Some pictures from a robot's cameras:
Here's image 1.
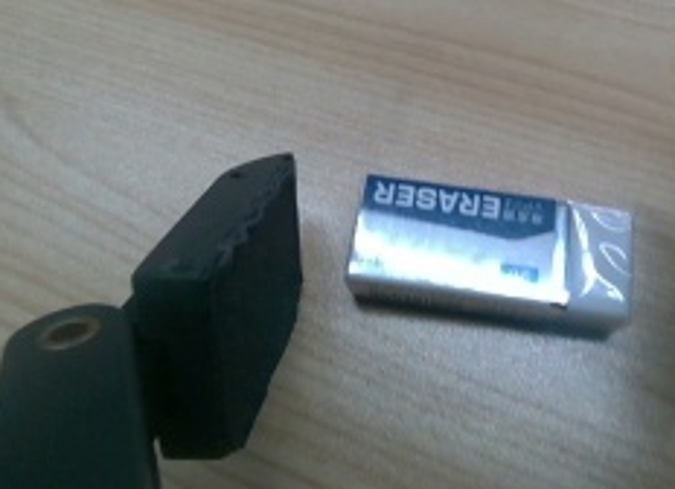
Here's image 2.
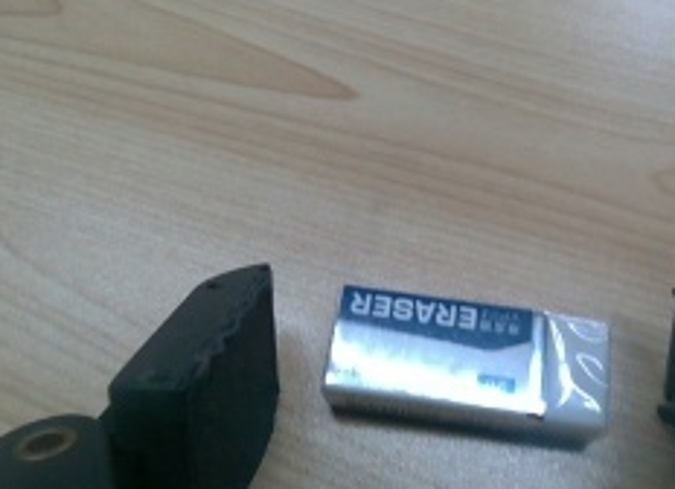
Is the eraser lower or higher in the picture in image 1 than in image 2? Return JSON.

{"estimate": "higher"}

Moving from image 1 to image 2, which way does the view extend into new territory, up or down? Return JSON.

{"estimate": "up"}

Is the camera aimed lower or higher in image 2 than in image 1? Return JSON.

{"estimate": "higher"}

